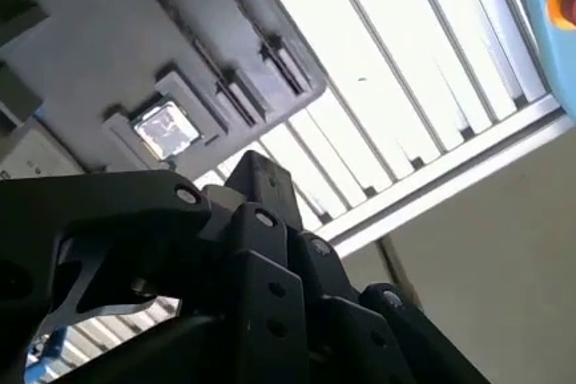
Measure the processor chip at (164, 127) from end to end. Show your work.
Real size ≈ 3.5 cm
Edges: (150, 110), (183, 151)
Apparent size = √((183 − 150)² + (151 − 110)²) = 53 px
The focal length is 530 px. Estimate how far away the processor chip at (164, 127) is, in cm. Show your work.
Depth = focal length × real size / apparent size = 530 × 3.5 / 53 = 35.0 cm
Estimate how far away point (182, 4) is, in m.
0.318
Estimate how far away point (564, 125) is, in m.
0.367
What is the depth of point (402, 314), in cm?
10.8
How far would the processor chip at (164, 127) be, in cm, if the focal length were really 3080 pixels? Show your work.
Depth = focal length × real size / apparent size = 3080 × 3.5 / 53 = 203.4 cm
